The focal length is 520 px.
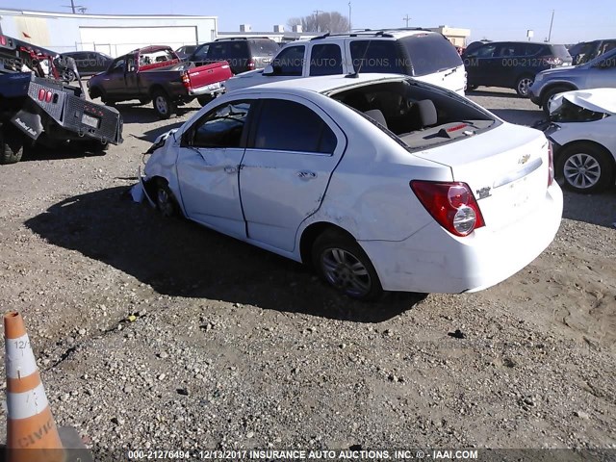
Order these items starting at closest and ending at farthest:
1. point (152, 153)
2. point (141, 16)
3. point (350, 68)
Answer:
point (152, 153)
point (350, 68)
point (141, 16)

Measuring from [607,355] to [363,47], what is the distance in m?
7.21

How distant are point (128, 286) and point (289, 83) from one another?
7.31 feet

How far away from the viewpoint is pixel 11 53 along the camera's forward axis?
359 inches

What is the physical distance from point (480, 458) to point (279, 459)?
1007mm

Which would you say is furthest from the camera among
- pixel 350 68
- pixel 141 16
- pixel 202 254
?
pixel 141 16

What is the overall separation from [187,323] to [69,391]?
3.12ft

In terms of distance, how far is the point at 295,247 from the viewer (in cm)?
426

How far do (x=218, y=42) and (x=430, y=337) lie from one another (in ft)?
48.7

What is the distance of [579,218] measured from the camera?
5.96 meters

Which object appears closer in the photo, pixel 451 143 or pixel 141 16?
pixel 451 143

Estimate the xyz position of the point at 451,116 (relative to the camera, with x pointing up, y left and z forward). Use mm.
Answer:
(975, -1230, 4473)

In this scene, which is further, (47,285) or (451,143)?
(47,285)

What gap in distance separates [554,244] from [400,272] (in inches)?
93.8

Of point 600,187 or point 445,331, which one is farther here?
point 600,187

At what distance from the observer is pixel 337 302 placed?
4.10 metres

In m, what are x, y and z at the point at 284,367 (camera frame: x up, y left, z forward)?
(-0.87, 0.15, 3.36)

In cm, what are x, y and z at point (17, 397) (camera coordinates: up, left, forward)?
(-77, 134, 241)

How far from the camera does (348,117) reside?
3.76m

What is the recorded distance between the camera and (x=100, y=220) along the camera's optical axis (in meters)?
5.86

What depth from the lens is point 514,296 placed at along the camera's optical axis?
4.12m

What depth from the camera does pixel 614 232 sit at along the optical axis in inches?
218

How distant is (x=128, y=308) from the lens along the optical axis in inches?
164
